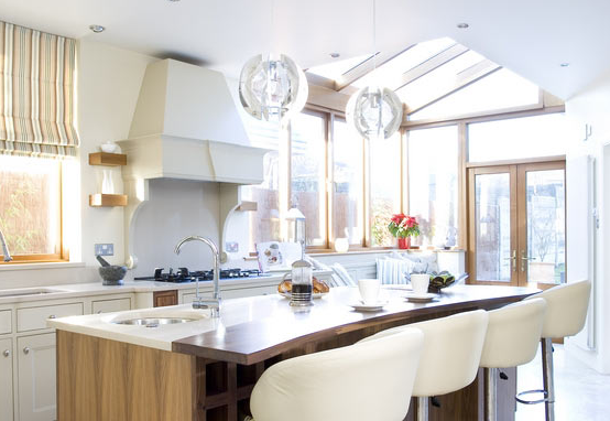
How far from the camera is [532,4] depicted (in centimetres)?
358

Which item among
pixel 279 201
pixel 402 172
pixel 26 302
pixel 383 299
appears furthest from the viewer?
pixel 402 172

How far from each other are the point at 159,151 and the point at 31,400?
181 cm

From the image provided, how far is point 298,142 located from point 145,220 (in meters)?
2.20

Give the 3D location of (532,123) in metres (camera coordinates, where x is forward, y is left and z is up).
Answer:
(6.78, -2.72, 1.03)

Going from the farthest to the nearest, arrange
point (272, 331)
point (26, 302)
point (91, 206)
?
point (91, 206) > point (26, 302) > point (272, 331)

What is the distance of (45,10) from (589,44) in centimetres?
380

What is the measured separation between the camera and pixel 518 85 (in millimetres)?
6827

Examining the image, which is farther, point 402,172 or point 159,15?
point 402,172

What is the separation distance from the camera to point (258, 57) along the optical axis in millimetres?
2755

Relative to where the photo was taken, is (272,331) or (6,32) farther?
(6,32)

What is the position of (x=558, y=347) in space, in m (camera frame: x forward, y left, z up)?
(6.27, -2.86, -1.54)

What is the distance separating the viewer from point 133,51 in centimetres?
453

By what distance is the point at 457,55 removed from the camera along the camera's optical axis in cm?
654

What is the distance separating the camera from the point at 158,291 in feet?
12.7

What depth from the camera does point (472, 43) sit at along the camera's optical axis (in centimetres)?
431

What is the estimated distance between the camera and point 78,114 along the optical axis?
4.21 meters

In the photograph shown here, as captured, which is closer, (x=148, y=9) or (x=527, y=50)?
(x=148, y=9)

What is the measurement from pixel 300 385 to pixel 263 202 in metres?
4.18

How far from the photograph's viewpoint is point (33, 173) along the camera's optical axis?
4166mm

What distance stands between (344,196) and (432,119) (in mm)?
1687

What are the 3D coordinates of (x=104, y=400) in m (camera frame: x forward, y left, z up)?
(2.10, 0.72, -0.68)

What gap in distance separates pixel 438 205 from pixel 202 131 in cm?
394
